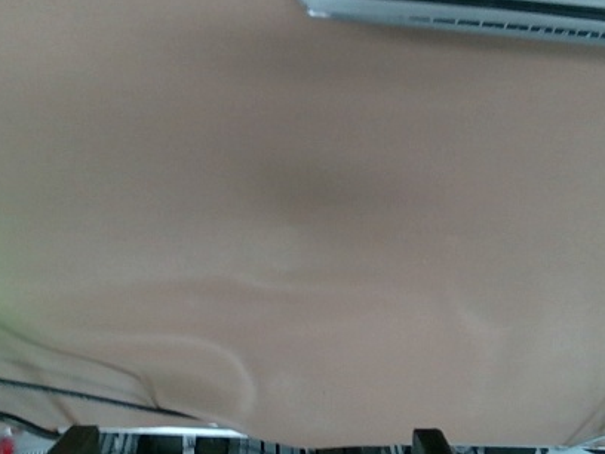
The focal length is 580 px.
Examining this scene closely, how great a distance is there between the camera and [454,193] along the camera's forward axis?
1.725ft

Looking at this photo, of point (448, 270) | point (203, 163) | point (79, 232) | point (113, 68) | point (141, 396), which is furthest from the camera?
point (141, 396)

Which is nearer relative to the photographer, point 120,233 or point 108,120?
point 108,120

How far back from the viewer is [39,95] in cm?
45.0

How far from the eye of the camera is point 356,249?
55.6 cm

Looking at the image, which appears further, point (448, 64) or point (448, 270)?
point (448, 270)

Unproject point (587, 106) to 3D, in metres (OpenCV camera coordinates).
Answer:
(0.239, -0.101, 0.481)

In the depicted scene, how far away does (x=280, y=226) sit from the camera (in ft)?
1.757

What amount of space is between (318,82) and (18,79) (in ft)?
0.768

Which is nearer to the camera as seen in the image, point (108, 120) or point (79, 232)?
point (108, 120)

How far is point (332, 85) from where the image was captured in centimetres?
46.0

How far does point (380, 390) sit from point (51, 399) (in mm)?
383

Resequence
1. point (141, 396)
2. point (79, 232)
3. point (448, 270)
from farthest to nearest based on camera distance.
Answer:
1. point (141, 396)
2. point (448, 270)
3. point (79, 232)

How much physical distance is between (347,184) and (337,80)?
3.84 inches

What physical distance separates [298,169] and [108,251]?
0.198m

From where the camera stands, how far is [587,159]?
51.2cm

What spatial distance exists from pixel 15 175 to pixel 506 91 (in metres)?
0.420

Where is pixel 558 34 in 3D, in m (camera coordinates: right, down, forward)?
(0.197, -0.148, 0.442)

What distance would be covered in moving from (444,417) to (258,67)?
19.62 inches

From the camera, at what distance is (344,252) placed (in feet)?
1.828

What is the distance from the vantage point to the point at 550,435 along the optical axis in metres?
0.754

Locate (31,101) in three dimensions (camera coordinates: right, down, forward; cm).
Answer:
(-21.6, -10.0, 45.3)

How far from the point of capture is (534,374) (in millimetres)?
679
